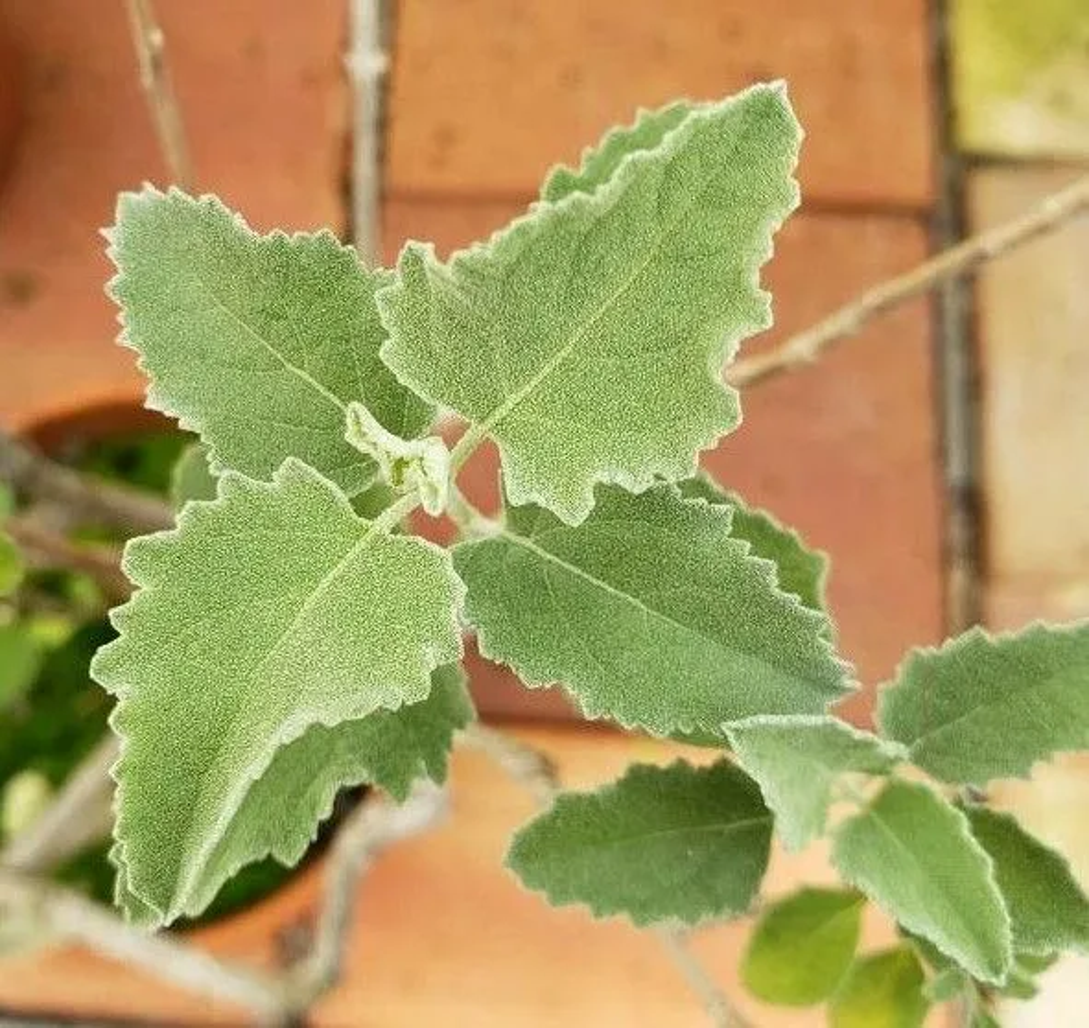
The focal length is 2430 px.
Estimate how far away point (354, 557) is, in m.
0.315
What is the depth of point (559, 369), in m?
0.312
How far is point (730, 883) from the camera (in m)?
0.371
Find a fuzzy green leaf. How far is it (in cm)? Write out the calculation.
Pixel: (255, 656)
Endpoints: (118, 841), (362, 520)
Span in pixels = √((362 - 118)² + (841 - 520)²) = 403 px
True span ≈ 5.0 cm
Depth = focal length · true span / span in pixels = 2430 · 5.0 / 403 = 30.1 cm
